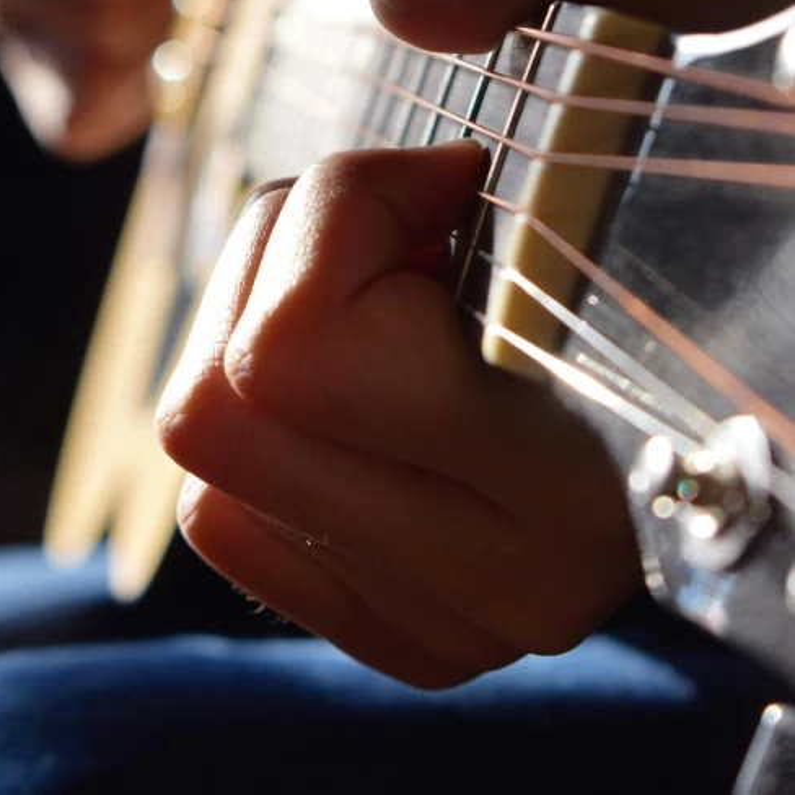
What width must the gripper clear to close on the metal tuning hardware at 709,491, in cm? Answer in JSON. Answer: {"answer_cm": 1.5}
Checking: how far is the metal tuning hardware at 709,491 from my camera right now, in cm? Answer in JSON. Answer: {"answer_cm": 17.1}
